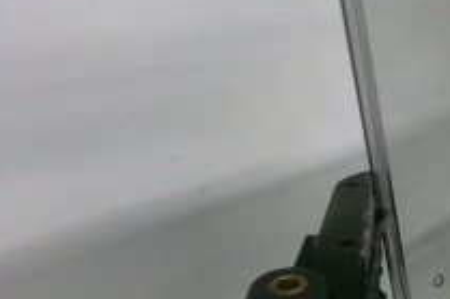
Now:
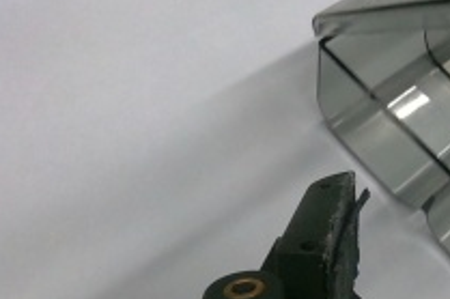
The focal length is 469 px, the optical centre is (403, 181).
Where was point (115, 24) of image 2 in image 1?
[104, 221]
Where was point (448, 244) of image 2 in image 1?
out of view
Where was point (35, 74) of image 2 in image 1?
out of view
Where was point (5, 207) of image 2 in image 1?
out of view
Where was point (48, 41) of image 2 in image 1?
out of view
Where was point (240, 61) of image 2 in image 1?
out of view
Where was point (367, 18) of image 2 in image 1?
moved
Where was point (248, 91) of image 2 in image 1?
out of view
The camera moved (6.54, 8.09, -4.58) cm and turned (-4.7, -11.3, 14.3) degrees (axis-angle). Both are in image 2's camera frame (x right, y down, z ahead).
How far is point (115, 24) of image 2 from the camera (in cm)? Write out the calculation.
Same point in image 1: (104, 221)
Lens distortion: small
Without the rotation = (104, 221) rotated by (4.7, 11.3, -14.3) degrees = (234, 235)
Shift in y = 235 - 24 = 211 px
Pixels from centre = 235 - 181 = 54 px
Depth = (focal length * move down - pixels from centre * move ahead) / shift = (469 * 8.09 - 54 * (-4.58)) / 211 = (3794.21 - (-247.32)) / 211 = 4041.53 / 211 = 19.2 cm
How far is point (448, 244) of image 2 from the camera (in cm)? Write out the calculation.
Same point in image 1: out of view, so can't triangulate
Depth by eye: about 17.8 cm
